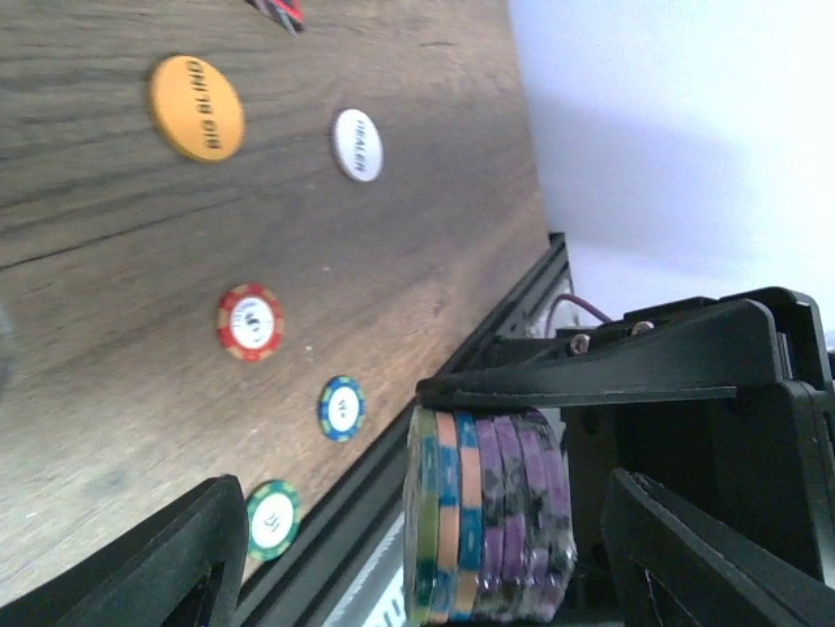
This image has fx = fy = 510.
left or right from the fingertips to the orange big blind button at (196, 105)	left
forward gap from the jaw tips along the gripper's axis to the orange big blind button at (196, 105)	19 cm
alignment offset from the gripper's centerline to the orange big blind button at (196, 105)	left 11 cm, up 6 cm
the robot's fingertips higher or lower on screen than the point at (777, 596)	higher
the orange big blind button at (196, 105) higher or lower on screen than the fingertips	higher
